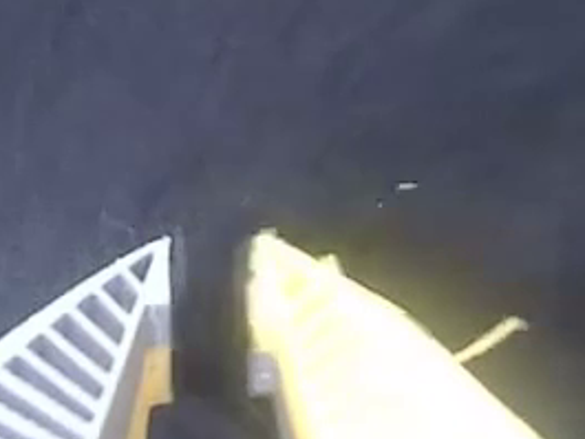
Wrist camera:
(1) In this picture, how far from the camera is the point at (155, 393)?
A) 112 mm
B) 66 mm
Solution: A
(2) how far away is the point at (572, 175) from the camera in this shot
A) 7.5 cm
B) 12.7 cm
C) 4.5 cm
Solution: B
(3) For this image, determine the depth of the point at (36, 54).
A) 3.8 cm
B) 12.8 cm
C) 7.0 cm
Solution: B
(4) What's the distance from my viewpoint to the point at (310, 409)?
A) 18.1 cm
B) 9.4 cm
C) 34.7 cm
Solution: B
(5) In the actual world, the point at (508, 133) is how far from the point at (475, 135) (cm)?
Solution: 0.4 cm.
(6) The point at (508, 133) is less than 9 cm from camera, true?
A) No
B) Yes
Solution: A
